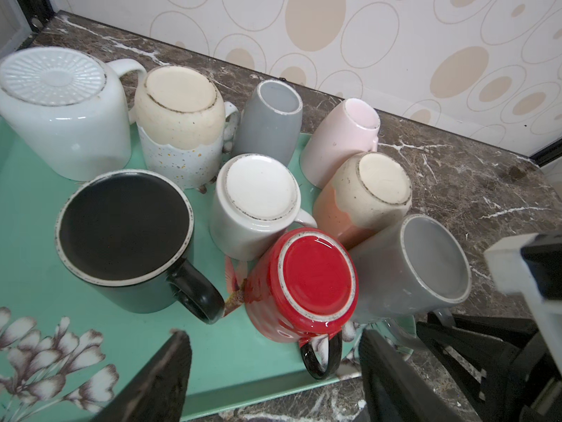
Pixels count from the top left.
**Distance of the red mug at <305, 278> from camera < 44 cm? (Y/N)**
Y

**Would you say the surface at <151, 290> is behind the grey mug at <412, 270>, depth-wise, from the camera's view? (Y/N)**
N

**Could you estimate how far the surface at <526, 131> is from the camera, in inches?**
It's 25.2 in away.

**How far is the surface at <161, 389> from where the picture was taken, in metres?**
Its depth is about 0.071 m.

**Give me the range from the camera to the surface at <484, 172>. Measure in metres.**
That's 0.548 m.

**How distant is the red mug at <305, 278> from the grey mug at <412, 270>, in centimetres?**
Roughly 8.5 cm in a straight line.

